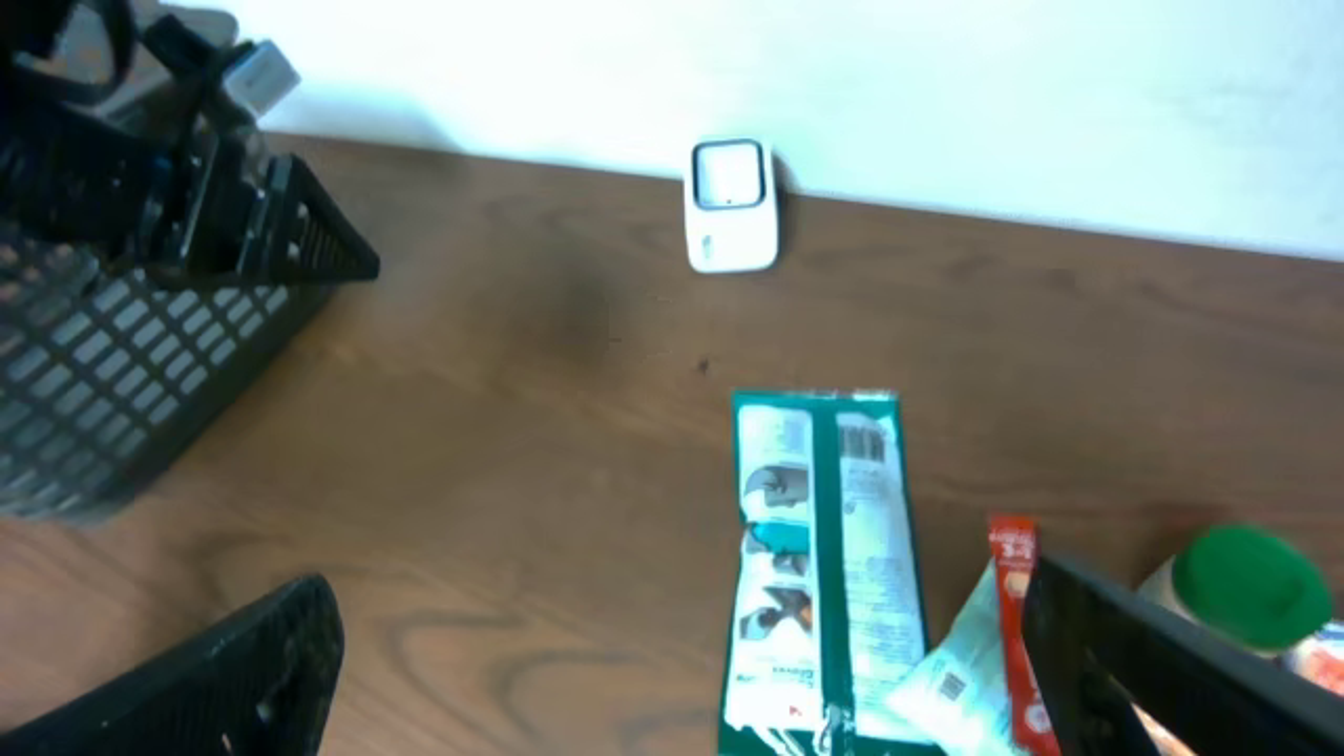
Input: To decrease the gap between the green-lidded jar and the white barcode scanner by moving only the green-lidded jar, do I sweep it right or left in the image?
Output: left
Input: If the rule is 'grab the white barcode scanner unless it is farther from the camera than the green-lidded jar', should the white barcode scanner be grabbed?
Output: no
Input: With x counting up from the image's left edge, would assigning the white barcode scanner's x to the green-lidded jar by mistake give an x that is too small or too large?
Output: too small
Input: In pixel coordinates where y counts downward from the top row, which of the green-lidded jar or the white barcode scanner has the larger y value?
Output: the green-lidded jar
